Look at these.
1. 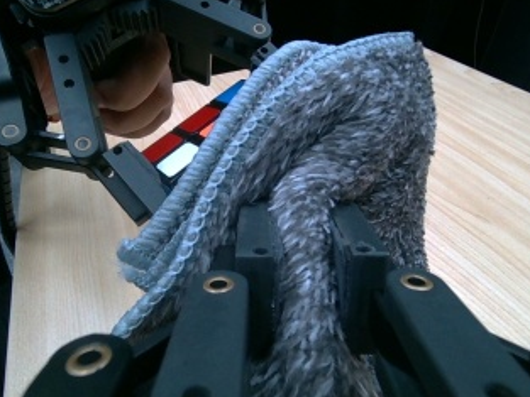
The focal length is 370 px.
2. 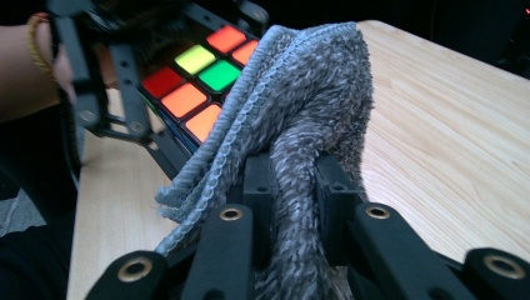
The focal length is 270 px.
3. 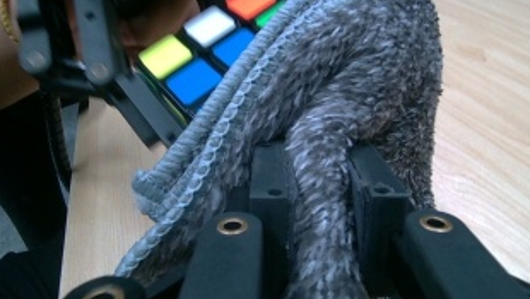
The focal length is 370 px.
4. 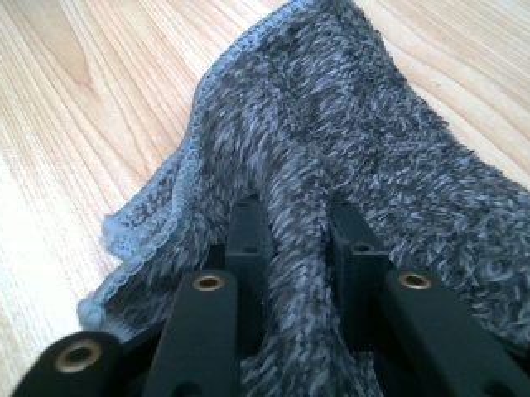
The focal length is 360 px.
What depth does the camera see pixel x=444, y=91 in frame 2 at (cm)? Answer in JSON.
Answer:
{"answer_cm": 37.9}
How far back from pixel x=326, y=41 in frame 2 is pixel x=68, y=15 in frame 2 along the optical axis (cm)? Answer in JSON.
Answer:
{"answer_cm": 3.1}
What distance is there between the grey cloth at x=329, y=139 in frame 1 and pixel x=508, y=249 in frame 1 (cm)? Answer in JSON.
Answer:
{"answer_cm": 25.5}
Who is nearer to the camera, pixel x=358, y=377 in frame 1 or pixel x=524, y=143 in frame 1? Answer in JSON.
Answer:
{"answer": "pixel x=358, y=377 in frame 1"}
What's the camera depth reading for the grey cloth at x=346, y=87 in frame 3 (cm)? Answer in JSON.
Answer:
{"answer_cm": 9.5}
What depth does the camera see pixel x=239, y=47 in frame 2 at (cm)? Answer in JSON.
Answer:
{"answer_cm": 14.3}
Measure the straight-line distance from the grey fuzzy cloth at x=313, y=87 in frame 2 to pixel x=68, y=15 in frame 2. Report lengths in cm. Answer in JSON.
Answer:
{"answer_cm": 12.2}
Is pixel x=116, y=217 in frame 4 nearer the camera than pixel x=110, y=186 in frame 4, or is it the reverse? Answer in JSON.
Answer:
{"answer": "pixel x=116, y=217 in frame 4"}
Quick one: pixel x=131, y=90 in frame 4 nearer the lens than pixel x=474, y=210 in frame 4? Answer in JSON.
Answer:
{"answer": false}
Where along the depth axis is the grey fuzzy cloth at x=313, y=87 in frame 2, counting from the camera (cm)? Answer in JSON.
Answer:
{"answer_cm": 9.5}
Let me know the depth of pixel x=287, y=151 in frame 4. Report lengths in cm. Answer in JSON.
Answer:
{"answer_cm": 9.7}
